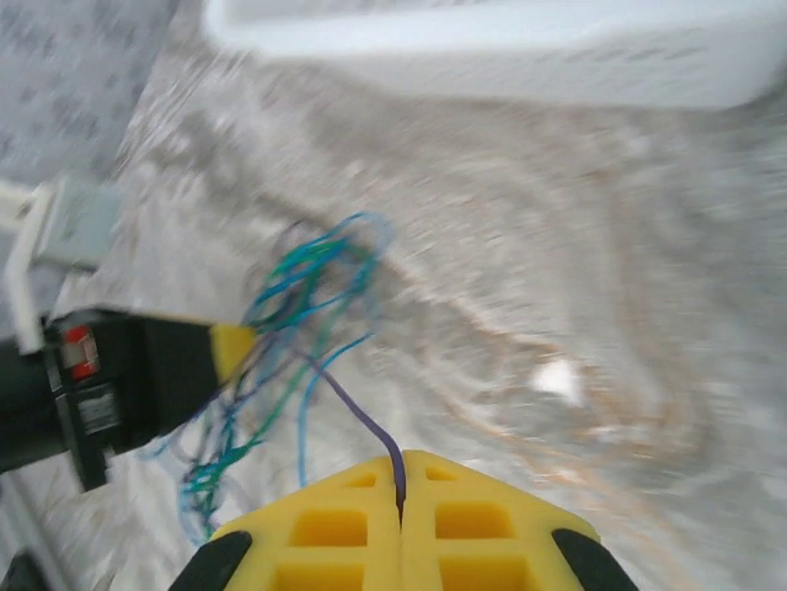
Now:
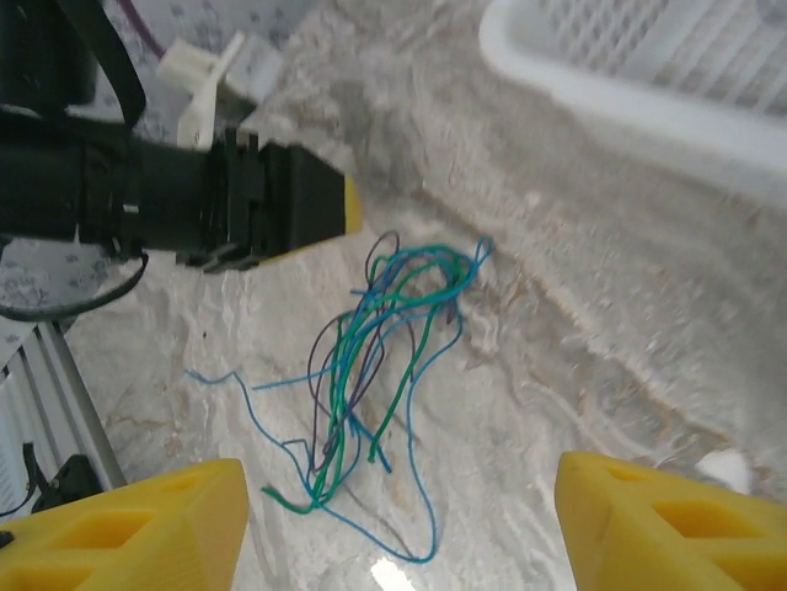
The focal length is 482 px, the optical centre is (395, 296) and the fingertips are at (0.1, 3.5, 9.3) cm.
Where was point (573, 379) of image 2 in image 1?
[412, 334]
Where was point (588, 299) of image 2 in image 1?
[412, 250]
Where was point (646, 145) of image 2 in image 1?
[433, 79]
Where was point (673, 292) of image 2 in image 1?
[482, 217]
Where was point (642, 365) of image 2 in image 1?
[468, 298]
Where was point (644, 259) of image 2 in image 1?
[454, 193]
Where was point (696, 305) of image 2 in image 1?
[504, 223]
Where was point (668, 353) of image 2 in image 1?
[488, 279]
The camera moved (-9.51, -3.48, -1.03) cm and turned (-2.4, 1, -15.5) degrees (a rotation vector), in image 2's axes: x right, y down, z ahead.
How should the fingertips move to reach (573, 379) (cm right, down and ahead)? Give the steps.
Same point in image 1: (412, 334)
Lens distortion: small
Corrected for the turn = (412, 334) rotated by (2.4, -1, 15.5) degrees = (396, 316)
Shift in x = 396 - 573 = -177 px
Pixels from centre = 396 - 395 = 1 px
Depth = (focal length * move right - pixels from centre * move ahead) / shift = (482 * (-9.51) - 1 * (-1.03)) / (-177) = (-4583.82 - (-1.03)) / (-177) = -4582.79 / (-177) = 25.9 cm
Right of the camera = (x - centre x) * depth / focal length = (573 - 395) * 25.9 / 482 = 9.6 cm
Down from the camera = (y - centre y) * depth / focal length = (379 - 296) * 25.9 / 482 = 4.5 cm
From the fingertips = (right, down, depth) - fingertips = (9.6, 4.5, 25.9) - (0.1, 3.5, 9.3) = (9.5, 1.0, 16.6) cm
Between the fingers? no
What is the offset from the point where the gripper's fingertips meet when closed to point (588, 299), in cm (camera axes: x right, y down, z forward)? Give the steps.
Same point in image 1: (412, 250)
Lens distortion: small
Corrected for the turn = (412, 250) rotated by (2.4, -1, 15.5) degrees = (418, 235)
Shift in x = 418 - 588 = -170 px
Pixels from centre = 418 - 395 = 23 px
Depth = (focal length * move right - pixels from centre * move ahead) / shift = (482 * (-9.51) - 23 * (-1.03)) / (-170) = (-4583.82 - (-23.69)) / (-170) = -4560.13 / (-170) = 26.8 cm
Right of the camera = (x - centre x) * depth / focal length = (588 - 395) * 26.8 / 482 = 10.7 cm
Down from the camera = (y - centre y) * depth / focal length = (299 - 296) * 26.8 / 482 = 0.2 cm
From the fingertips = (right, down, depth) - fingertips = (10.7, 0.2, 26.8) - (0.1, 3.5, 9.3) = (10.6, -3.3, 17.5) cm
Between the fingers? no
